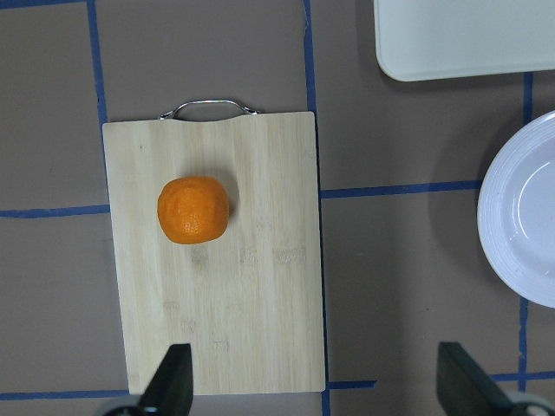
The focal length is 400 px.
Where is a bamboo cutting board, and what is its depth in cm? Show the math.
Location: (238, 295)
Edge pixels: (208, 122), (222, 393)
Size in pixels = √((222 − 208)² + (393 − 122)²) = 271 px
True size ≈ 32.2 cm
Depth = focal length × true size / size in pixels = 400 × 32.2 / 271 = 47.5 cm
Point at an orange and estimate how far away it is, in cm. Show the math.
Location: (193, 203)
Edge pixels: (158, 210), (228, 210)
Size in pixels = 228 − 158 = 70 px
True size ≈ 7.0 cm
Depth = focal length × true size / size in pixels = 400 × 7.0 / 70 = 40.0 cm
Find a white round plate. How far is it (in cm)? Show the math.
Location: (517, 192)
Edge pixels: (516, 133), (516, 291)
Size in pixels = 291 − 133 = 158 px
True size ≈ 17.2 cm
Depth = focal length × true size / size in pixels = 400 × 17.2 / 158 = 43.5 cm
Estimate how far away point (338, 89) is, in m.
0.452
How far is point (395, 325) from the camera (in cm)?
48.5
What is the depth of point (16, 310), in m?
0.497
